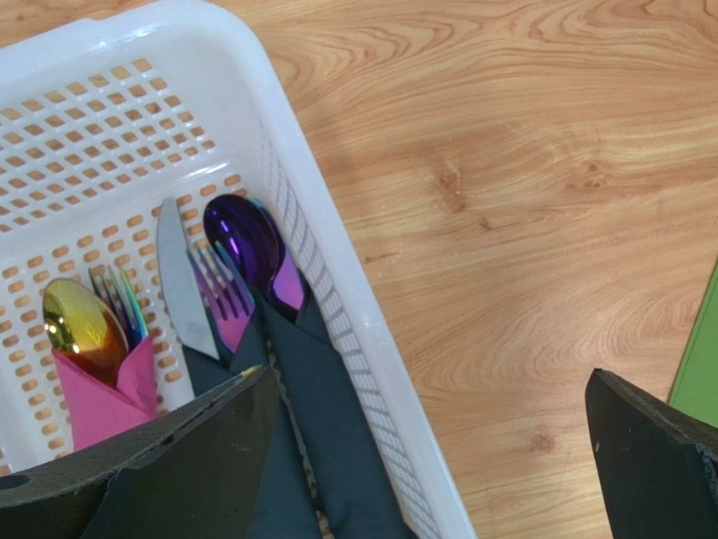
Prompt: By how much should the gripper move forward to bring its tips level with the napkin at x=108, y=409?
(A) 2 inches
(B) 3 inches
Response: (B)

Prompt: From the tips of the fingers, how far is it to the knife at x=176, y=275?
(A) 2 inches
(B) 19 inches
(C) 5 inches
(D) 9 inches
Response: (D)

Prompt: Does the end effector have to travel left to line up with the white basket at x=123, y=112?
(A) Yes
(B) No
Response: (A)

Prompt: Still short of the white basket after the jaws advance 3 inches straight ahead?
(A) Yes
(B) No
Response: (A)

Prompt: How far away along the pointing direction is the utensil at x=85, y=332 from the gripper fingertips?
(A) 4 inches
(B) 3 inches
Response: (A)

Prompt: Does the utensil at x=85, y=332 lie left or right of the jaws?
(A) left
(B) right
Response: (A)

